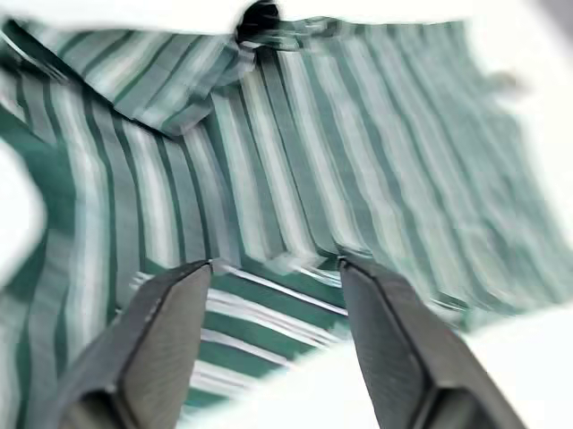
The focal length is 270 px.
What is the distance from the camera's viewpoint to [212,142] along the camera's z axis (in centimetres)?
17.7

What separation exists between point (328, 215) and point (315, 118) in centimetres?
8.6

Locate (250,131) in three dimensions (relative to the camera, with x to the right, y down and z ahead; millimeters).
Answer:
(-25, -70, 190)

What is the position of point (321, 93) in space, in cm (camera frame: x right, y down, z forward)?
(2.9, -11.0, 21.6)

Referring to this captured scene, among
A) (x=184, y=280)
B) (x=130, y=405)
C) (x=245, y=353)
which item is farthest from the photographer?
(x=245, y=353)

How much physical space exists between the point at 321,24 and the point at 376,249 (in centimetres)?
20.7

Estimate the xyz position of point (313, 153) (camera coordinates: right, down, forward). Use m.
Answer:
(0.019, -0.053, 0.182)

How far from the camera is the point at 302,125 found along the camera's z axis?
0.661 ft

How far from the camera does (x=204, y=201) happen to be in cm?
16.7

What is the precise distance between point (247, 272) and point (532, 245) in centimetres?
21.7

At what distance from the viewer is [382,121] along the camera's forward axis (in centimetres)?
22.3

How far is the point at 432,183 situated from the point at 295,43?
0.159 meters

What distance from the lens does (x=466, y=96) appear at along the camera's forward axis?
25.0 cm

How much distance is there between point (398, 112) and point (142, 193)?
0.681 feet

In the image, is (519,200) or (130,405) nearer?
(130,405)

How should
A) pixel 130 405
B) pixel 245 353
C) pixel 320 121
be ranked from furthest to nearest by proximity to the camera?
pixel 320 121
pixel 245 353
pixel 130 405

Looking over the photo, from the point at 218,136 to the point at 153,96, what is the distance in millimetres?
44

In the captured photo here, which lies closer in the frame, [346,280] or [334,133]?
[346,280]

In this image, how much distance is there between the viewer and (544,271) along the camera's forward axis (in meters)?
0.202

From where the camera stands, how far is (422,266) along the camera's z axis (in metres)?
0.168

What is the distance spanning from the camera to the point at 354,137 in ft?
0.693

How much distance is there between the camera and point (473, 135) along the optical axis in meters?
0.237

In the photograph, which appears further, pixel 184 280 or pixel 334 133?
pixel 334 133
